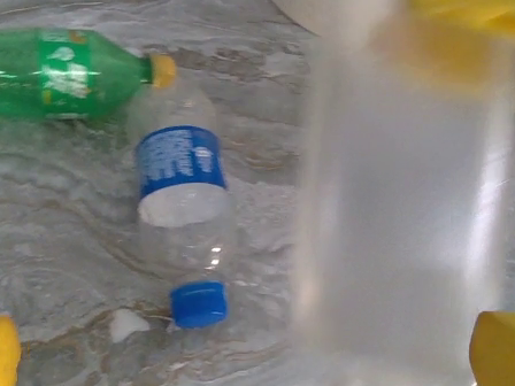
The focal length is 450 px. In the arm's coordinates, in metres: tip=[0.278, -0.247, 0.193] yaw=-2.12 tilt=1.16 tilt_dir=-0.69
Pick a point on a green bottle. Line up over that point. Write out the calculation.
Green bottle: at (35, 72)
Where the gripper would land: below the image
Error right in the image ≈ -0.096 m
Error up in the image ≈ 0.190 m
Image right, in the arm's axes = (cos(yaw), sin(yaw)) = (cos(-2.12), sin(-2.12)) = (-0.522, -0.853)
Image up, in the arm's axes = (-sin(yaw), cos(yaw)) = (0.853, -0.522)
Move = error right × image right + error up × image up = -0.096 × (-0.522, -0.853) + 0.190 × (0.853, -0.522) = (0.212, -0.017) m
New position = tip + move = (0.278, -0.247) + (0.212, -0.017) = (0.490, -0.264) m
Distance to move = √(0.212² + (-0.017)²) = 0.213 m
Lined up to begin with (within 0.02 m)? 0.213 ≥ 0.02, so no
